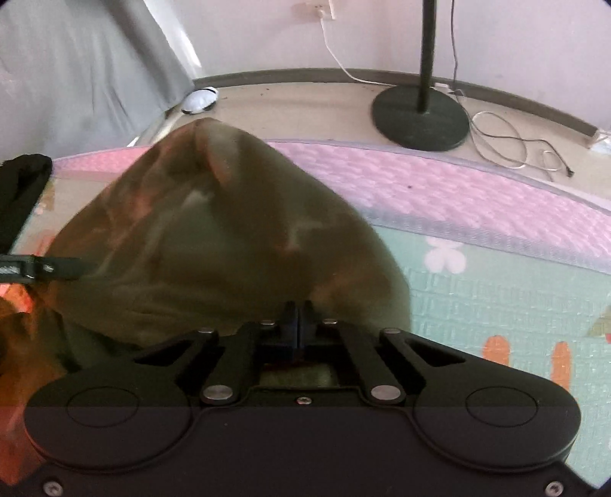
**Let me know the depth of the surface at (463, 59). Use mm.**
About 719 millimetres

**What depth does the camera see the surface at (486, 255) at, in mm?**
About 166 millimetres

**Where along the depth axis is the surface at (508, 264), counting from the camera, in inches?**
About 6.3 inches

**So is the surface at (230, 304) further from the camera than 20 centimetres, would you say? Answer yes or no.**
No

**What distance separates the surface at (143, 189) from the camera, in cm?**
About 17.0 centimetres

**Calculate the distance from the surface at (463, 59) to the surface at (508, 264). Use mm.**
About 940 millimetres

